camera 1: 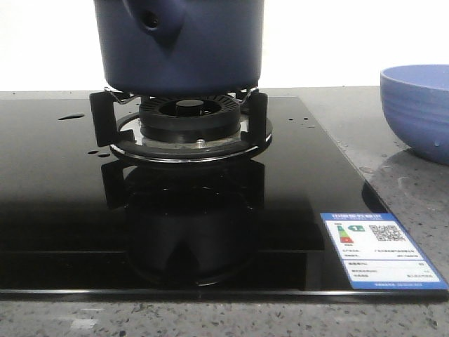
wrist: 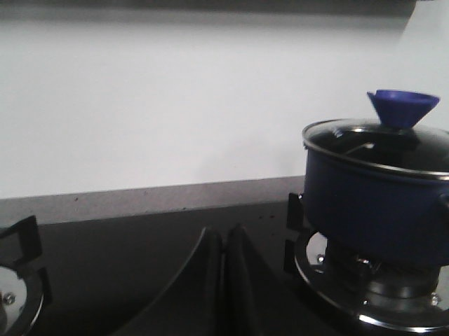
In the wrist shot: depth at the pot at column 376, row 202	27.4 cm.
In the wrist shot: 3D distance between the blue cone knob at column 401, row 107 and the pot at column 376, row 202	8.7 cm.
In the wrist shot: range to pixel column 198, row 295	7.4 cm.
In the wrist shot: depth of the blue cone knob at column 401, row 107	29.6 cm.
